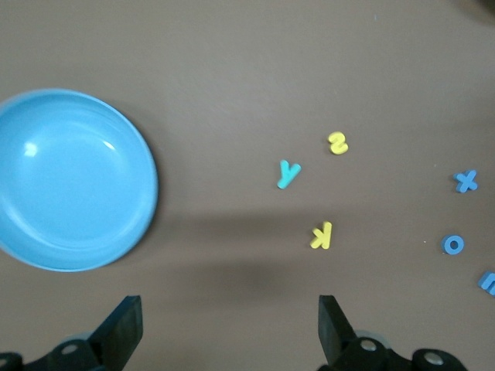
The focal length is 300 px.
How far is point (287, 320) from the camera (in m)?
0.375
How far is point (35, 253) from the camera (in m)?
0.332
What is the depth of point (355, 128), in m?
0.355
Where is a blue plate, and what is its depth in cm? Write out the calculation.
Position in the image: (80, 179)
Edge pixels: (78, 93), (78, 270)
Apparent span = 270 - 93 = 177 px
True span: about 19.4 cm
Distance = focal length * true span / apparent span = 300 * 19.4 / 177 = 32.9 cm
